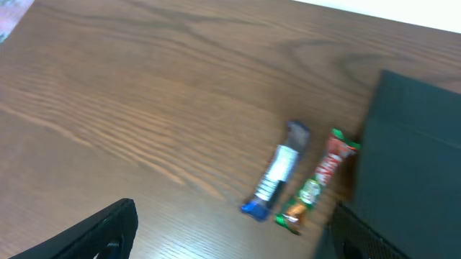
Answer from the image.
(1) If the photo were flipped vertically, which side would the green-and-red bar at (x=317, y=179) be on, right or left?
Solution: right
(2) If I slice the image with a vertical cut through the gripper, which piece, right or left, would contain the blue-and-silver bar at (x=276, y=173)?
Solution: right
